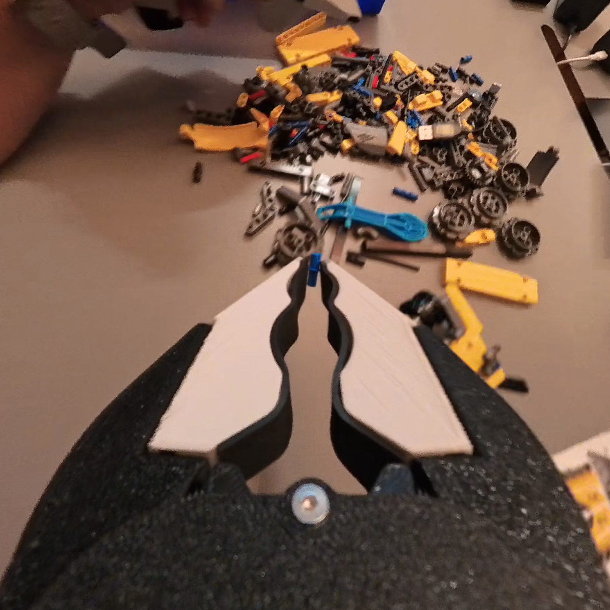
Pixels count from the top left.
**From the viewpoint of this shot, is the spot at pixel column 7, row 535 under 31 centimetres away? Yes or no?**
yes

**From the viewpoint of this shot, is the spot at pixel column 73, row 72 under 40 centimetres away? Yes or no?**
yes

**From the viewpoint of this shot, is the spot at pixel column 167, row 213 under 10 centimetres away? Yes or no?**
no

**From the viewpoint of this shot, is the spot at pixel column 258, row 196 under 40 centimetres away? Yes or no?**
yes

